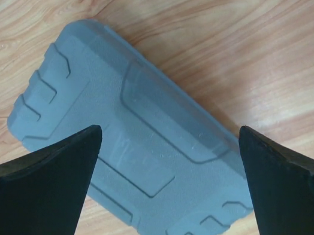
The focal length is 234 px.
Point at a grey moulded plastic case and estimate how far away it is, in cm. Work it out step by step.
Position in the image: (133, 162)
Opposite edges: (40, 66), (234, 221)
Apparent size = √((234 - 40)² + (221 - 66)²) = 248 px
Physical size ≈ 19.0 cm
Distance = focal length · physical size / apparent size = 234 · 19.0 / 248 = 17.9 cm
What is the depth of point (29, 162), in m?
0.086
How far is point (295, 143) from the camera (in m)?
0.211
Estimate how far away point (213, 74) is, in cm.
20.1
